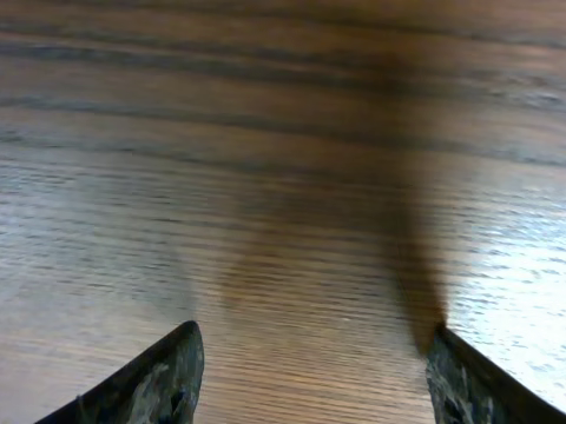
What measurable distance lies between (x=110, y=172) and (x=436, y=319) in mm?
86

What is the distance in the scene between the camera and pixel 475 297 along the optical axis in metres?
0.086

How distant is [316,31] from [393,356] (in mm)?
81

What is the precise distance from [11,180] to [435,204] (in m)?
0.101

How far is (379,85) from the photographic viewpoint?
0.071m

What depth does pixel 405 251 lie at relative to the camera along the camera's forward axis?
0.085m

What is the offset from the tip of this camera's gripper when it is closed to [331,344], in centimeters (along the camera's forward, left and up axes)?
(0.7, -0.5, -0.1)

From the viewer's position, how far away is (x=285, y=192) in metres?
0.085

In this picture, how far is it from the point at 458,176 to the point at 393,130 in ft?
0.054

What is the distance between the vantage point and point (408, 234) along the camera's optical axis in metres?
0.083

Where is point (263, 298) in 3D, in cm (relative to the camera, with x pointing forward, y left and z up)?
(10.0, 0.5, -2.2)

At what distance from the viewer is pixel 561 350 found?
88 millimetres

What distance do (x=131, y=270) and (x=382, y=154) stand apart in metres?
0.071

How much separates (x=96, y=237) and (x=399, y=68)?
0.273ft

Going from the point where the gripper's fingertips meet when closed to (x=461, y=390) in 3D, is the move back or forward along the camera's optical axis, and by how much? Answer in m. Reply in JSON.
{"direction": "back", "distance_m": 0.024}

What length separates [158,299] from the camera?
107 millimetres

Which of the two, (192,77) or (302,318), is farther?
(302,318)

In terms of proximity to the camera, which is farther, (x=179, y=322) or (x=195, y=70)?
(x=179, y=322)

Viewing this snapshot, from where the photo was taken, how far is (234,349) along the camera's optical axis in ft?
0.360

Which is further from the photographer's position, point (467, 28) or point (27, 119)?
point (27, 119)

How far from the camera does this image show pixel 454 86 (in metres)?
0.068

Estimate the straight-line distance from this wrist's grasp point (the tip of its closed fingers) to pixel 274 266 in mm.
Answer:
23

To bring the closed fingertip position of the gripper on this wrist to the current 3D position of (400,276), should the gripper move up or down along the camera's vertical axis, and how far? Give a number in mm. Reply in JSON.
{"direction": "up", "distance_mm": 19}

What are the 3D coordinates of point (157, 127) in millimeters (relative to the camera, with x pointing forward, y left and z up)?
(85, 27, 18)

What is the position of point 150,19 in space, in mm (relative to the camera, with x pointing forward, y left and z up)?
(75, 25, 37)
